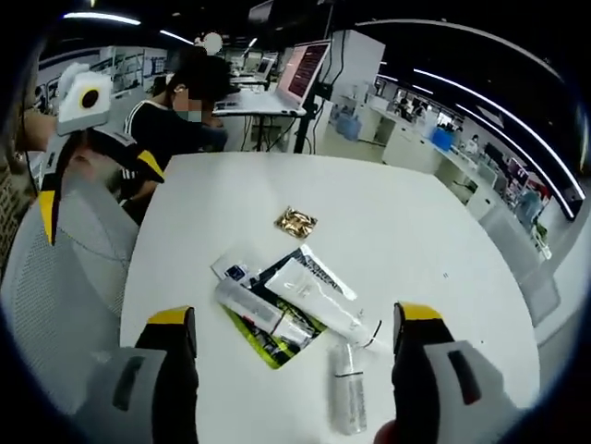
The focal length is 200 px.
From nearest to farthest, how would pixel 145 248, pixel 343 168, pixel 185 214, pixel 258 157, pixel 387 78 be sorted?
pixel 145 248 < pixel 185 214 < pixel 258 157 < pixel 343 168 < pixel 387 78

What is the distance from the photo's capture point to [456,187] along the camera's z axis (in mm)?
2716

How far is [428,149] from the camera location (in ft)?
6.20

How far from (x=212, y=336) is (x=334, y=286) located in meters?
0.18

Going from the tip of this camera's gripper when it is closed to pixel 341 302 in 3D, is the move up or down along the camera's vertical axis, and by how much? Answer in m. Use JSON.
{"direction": "down", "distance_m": 0.048}

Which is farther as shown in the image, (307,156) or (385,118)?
(385,118)

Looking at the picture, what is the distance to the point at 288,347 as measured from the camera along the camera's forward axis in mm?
193

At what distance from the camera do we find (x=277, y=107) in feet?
1.62

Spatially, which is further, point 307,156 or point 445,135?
point 445,135

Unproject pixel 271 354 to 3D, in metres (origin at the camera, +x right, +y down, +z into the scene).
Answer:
(-0.026, 0.152, 0.183)

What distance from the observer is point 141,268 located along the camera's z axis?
0.712 ft

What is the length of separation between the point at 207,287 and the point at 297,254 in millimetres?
143

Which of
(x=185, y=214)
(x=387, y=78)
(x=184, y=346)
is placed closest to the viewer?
(x=184, y=346)

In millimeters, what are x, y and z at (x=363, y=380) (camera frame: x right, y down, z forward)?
(87, 200, 171)

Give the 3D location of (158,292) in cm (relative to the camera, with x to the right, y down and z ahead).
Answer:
(-18.2, 9.6, 20.2)

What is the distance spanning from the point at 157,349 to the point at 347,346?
8.07 inches

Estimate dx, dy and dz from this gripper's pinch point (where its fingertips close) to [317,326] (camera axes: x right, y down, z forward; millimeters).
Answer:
(19, 78, 94)

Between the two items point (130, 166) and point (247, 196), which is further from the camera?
point (247, 196)

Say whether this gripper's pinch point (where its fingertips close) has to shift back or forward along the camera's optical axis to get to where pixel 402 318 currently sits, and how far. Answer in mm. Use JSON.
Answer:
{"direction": "back", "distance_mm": 47}

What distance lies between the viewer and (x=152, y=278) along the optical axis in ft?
0.70

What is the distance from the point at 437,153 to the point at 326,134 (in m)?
1.89

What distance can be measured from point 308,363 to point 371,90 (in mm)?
4062

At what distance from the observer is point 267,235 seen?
318mm

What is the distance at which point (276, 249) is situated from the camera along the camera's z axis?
0.989ft

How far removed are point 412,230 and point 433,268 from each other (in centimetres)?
11.3

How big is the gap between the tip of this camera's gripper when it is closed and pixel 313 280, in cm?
12.5

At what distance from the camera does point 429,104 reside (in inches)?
136.69
